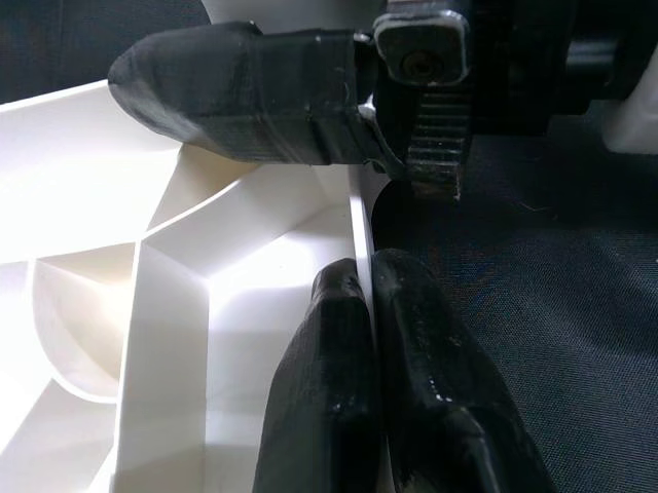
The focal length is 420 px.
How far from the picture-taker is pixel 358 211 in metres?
0.111

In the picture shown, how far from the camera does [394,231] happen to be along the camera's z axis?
13.5cm

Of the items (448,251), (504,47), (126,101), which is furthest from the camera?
(448,251)

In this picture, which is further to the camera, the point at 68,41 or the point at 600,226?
the point at 68,41

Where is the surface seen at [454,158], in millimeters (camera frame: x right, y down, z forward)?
(21, -15, 72)

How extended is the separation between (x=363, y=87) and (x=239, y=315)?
0.301ft

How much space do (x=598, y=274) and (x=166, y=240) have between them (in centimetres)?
12.6

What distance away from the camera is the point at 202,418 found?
0.120m

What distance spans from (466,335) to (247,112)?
5.2 centimetres

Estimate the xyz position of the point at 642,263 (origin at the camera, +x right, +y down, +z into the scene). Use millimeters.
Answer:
(87, 5, 117)

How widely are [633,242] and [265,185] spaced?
109 mm

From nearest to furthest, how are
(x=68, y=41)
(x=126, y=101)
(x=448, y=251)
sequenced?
(x=126, y=101) → (x=448, y=251) → (x=68, y=41)

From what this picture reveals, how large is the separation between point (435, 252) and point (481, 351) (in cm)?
7.0

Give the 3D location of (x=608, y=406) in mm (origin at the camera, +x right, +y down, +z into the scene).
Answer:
(71, 41, 107)

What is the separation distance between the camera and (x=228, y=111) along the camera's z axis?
73mm

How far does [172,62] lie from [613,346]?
127 mm

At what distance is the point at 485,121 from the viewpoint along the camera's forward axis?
7.8 centimetres

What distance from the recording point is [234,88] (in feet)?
0.236

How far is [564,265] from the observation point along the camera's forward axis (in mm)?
122

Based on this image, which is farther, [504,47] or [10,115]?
[10,115]

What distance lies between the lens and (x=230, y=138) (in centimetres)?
7.9

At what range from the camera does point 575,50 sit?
0.225 ft

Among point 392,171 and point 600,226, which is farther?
point 600,226
